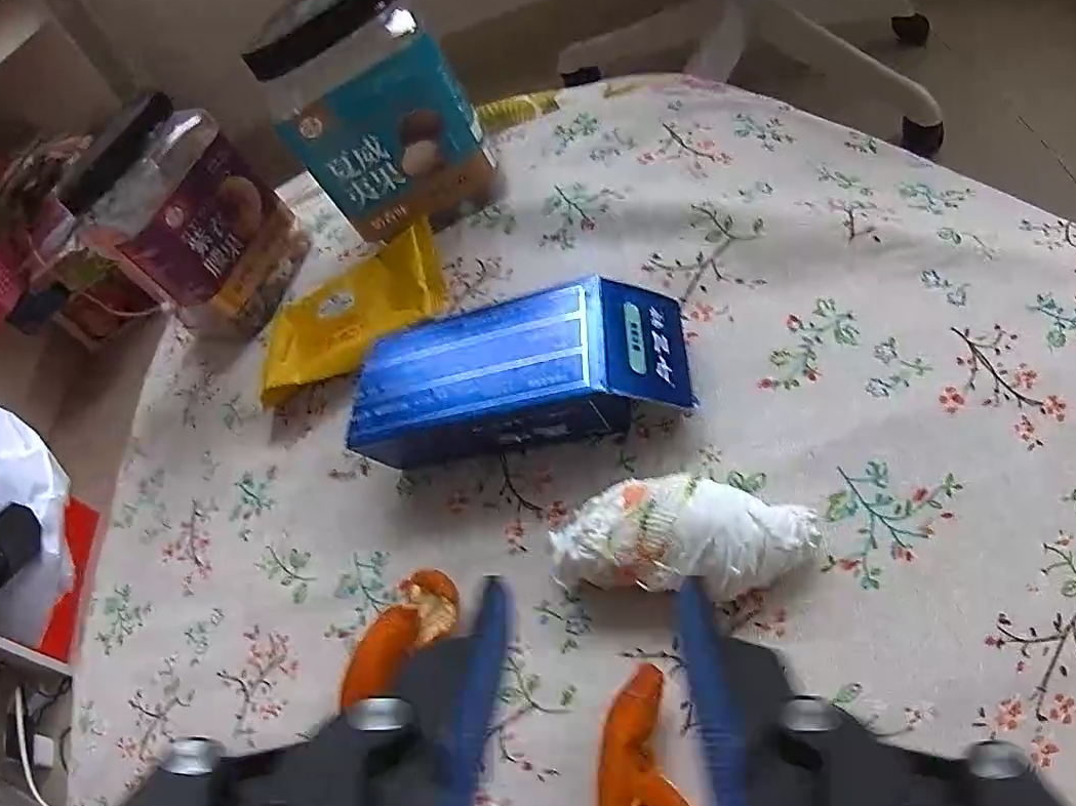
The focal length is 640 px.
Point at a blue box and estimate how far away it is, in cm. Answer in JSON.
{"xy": [521, 376], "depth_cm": 23.0}
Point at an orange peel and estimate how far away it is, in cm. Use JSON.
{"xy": [642, 779], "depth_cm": 17.2}
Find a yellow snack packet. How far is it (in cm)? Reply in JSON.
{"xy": [352, 310], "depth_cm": 31.5}
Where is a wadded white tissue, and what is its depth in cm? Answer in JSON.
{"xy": [691, 533], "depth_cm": 19.2}
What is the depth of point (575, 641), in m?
0.216
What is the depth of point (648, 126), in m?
0.343
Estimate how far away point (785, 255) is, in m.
0.268
